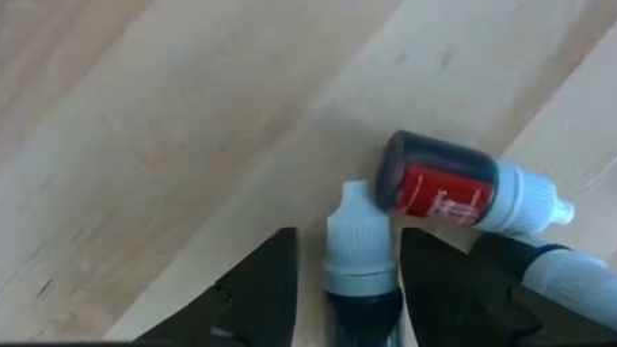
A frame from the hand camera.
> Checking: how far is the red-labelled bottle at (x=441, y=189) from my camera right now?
9.7 centimeters
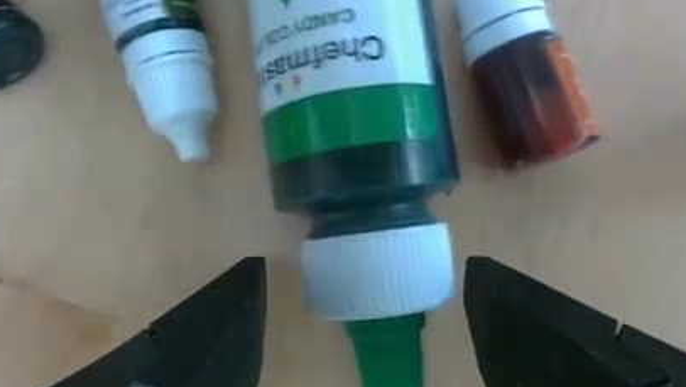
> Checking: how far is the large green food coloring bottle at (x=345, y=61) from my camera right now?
8.7 centimeters
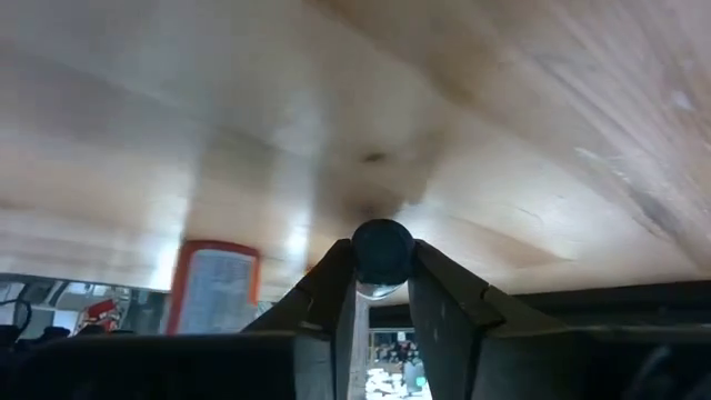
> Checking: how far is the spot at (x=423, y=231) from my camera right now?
12.1 centimeters
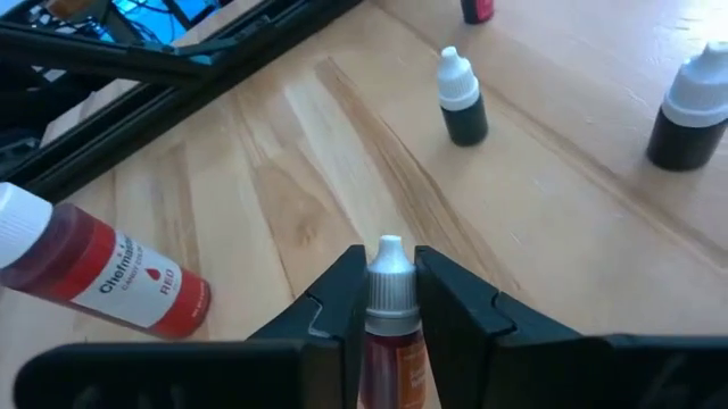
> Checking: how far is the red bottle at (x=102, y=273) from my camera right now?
14.1 centimeters
